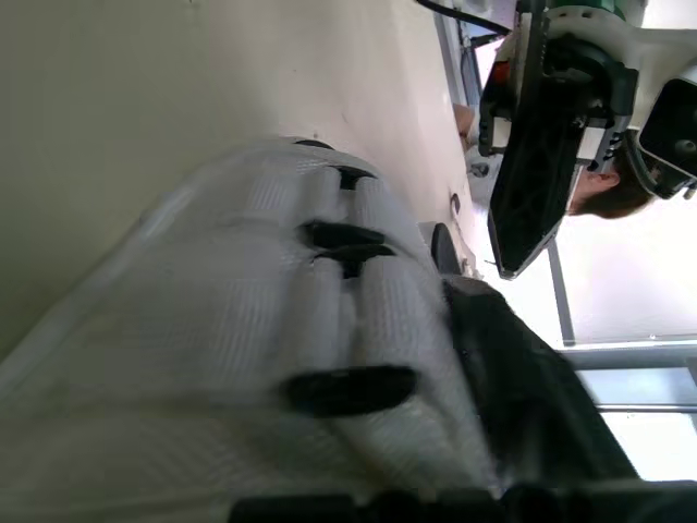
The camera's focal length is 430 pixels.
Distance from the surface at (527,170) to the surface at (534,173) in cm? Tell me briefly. roughly 0.3 cm
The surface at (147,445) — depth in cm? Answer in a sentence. That's 6.6 cm.
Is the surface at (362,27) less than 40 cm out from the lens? yes
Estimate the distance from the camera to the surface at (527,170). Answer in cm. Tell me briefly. 18.4 cm.
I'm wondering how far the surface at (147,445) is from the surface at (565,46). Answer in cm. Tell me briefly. 20.2 cm
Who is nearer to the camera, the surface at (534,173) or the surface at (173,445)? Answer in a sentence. The surface at (173,445) is nearer the lens.
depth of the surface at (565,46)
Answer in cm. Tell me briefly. Maybe 17.6 cm.
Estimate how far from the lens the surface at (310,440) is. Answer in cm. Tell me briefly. Depth: 6.7 cm.
